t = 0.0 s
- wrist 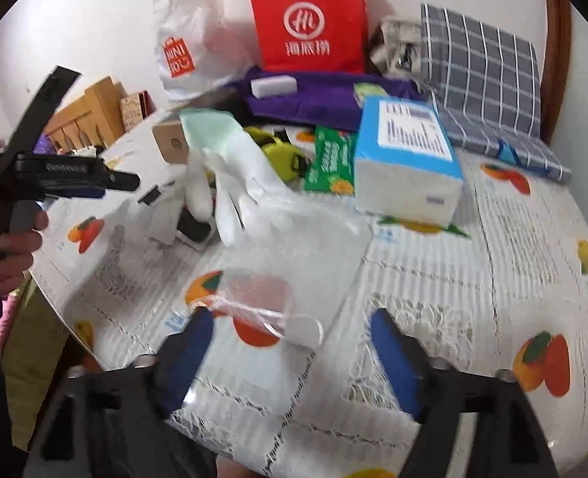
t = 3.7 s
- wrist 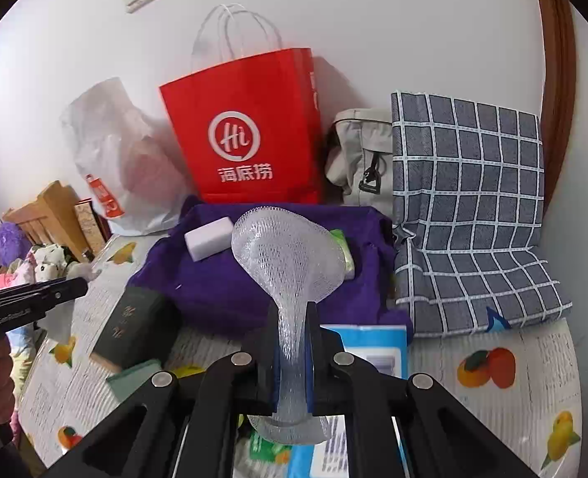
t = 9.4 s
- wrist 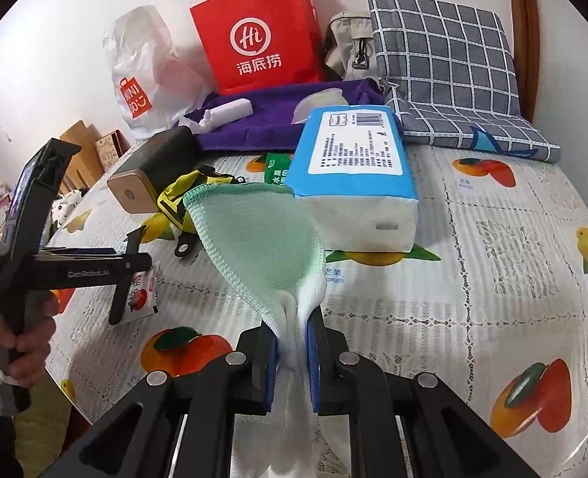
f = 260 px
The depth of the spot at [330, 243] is 18.6 centimetres.
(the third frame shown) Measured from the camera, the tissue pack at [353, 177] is 15.9 centimetres away.
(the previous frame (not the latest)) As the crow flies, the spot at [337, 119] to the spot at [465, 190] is 20.8 centimetres.
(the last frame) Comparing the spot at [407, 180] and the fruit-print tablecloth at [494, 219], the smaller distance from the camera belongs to the spot at [407, 180].
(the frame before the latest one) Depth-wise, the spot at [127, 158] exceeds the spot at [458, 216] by 6.6 centimetres.
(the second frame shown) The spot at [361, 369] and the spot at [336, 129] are 38.3 centimetres apart.
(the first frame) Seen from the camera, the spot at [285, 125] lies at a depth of 35.1 centimetres.
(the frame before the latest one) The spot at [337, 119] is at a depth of 34.7 centimetres.
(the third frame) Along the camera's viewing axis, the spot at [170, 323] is 17.8 centimetres out.
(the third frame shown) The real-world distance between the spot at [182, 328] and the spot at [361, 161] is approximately 17.9 centimetres.
